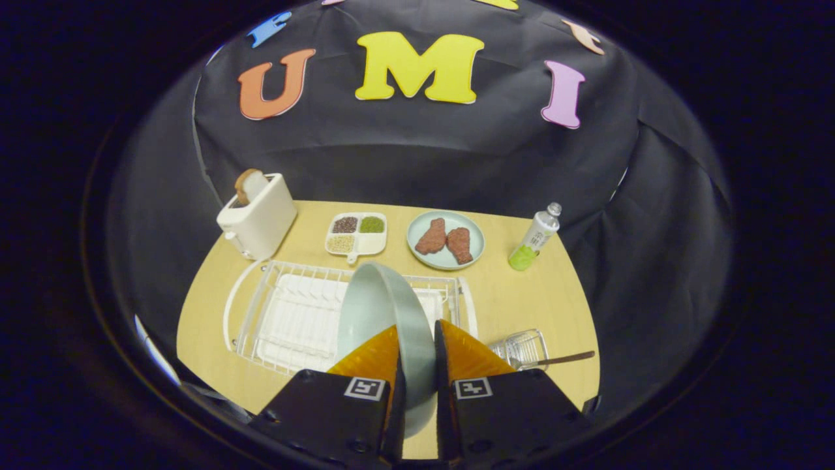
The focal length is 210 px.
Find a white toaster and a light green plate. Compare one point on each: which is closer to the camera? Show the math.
White toaster: pixel (256, 222), depth ≈ 37.4 cm
Light green plate: pixel (439, 260), depth ≈ 50.9 cm
Comparison: 37.4 < 50.9
Closer: white toaster
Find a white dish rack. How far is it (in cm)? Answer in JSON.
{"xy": [285, 340], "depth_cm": 29.8}
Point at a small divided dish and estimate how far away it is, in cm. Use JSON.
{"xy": [355, 239], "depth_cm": 52.3}
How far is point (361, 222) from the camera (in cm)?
57.9
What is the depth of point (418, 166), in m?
0.665
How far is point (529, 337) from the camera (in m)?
0.356
